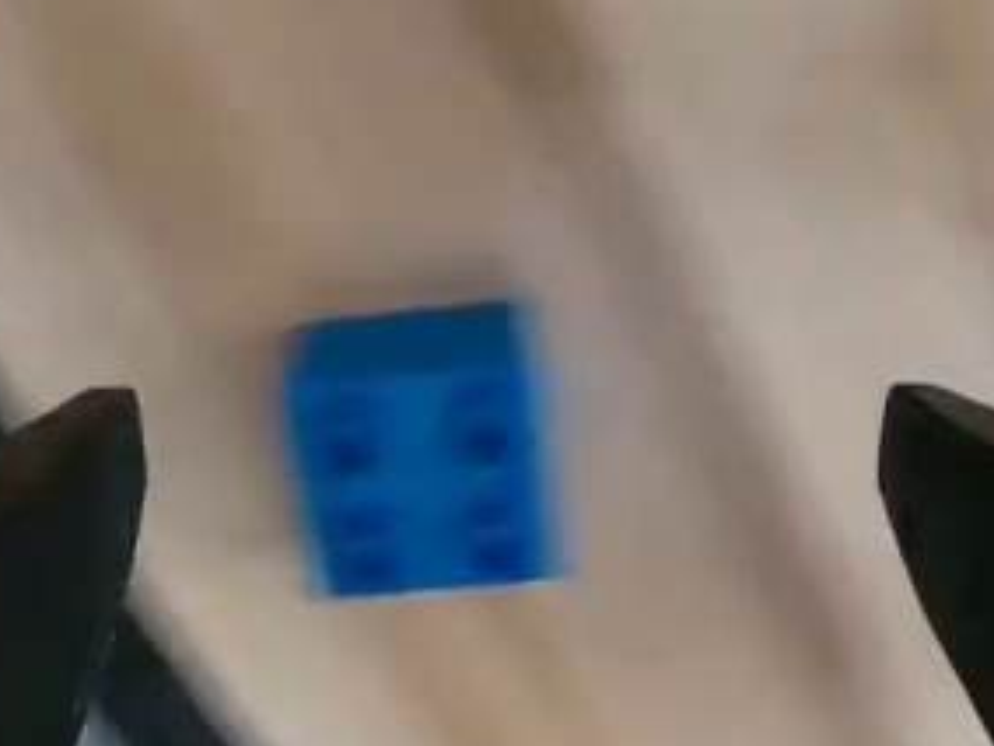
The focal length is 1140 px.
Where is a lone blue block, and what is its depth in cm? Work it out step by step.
Location: (421, 446)
Edges: (404, 312), (432, 595)
Apparent size = √((432 − 404)² + (595 − 312)²) = 284 px
Real size ≈ 3.7 cm
Depth = focal length × real size / apparent size = 1140 × 3.7 / 284 = 14.9 cm
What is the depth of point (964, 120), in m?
0.146
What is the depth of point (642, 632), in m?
0.175
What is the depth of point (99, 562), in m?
0.095
